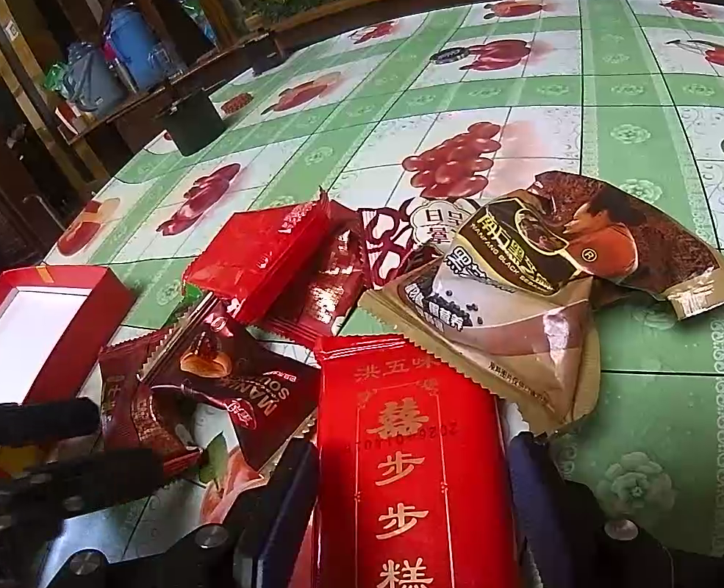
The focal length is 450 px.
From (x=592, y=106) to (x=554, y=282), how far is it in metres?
0.193

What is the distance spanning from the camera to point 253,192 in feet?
1.017

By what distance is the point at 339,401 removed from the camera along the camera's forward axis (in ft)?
0.454

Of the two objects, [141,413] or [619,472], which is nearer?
[619,472]

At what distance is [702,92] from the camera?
0.709 feet

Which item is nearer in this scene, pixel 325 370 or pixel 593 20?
pixel 325 370

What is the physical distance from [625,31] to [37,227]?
13.133 feet

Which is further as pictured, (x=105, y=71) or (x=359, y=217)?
(x=105, y=71)

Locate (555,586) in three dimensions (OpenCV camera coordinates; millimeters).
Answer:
(35, 54, 65)

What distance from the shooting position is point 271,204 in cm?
28.4

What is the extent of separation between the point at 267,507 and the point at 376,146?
247 mm

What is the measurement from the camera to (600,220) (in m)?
0.122

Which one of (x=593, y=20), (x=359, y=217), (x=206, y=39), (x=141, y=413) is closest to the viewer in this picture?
(x=141, y=413)

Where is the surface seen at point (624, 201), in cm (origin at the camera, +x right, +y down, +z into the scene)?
(8.2, -3.1, 12.5)

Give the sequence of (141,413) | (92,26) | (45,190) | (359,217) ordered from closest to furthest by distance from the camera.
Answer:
(141,413)
(359,217)
(92,26)
(45,190)

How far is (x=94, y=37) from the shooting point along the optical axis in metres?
1.544

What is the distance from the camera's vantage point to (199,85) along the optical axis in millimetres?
1424

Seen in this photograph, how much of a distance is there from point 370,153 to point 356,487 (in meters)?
0.221

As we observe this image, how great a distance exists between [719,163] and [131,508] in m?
0.318

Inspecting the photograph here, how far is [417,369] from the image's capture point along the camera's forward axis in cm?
13.7

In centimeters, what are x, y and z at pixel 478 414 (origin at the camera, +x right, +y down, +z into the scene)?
(3.2, 3.4, 12.0)

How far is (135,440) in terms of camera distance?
15.3 centimetres

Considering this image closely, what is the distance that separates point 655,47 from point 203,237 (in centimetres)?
38.9
